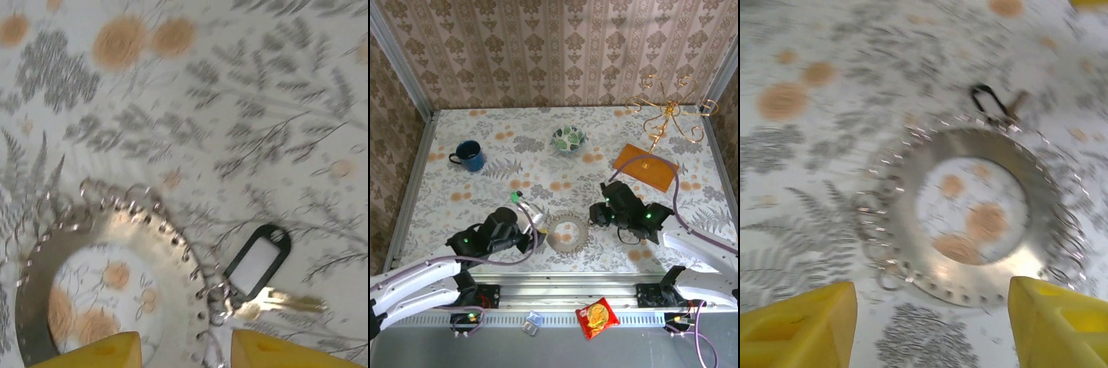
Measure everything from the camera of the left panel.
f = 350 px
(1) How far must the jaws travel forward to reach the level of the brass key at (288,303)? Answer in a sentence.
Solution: Depth-wise, along the approach, the brass key at (288,303) lies in front of the fingers by 78 mm.
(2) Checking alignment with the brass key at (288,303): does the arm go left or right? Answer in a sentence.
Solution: Relative to the gripper, the brass key at (288,303) is on the right.
